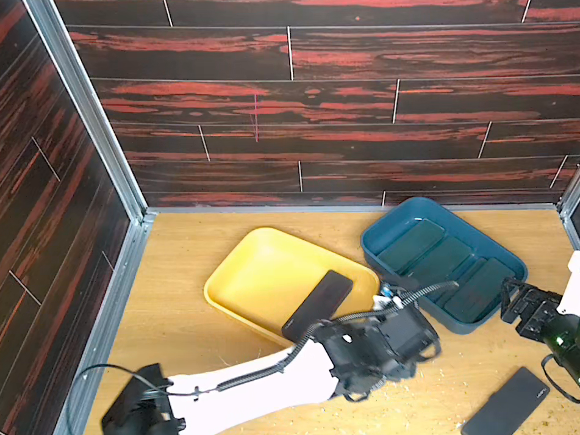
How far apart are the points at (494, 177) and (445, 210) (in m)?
0.175
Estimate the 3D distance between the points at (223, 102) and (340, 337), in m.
0.672
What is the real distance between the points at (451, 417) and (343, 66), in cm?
74.0
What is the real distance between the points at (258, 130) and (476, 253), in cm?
60.7
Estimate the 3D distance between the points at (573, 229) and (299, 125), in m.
0.806
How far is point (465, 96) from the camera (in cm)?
98.5
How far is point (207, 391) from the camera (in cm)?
45.3
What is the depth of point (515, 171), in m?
1.159
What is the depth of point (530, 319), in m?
0.612
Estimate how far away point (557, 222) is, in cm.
119.9
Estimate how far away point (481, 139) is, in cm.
107.9
